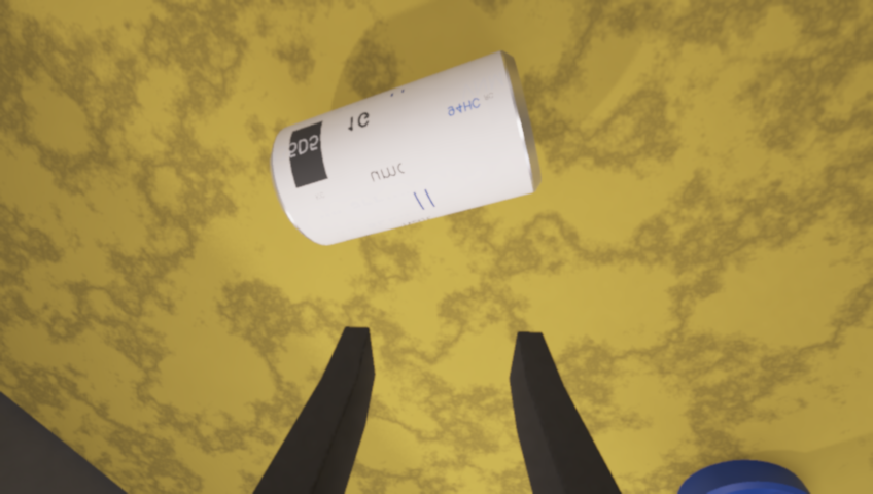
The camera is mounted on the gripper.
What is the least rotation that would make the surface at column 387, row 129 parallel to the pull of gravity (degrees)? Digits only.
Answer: 58
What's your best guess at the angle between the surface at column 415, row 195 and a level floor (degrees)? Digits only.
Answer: 23
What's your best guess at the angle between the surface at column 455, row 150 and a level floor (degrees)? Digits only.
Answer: 2
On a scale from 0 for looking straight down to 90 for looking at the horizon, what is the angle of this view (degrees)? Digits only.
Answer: 26
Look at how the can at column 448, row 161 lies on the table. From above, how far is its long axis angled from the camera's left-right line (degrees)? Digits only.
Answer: 18
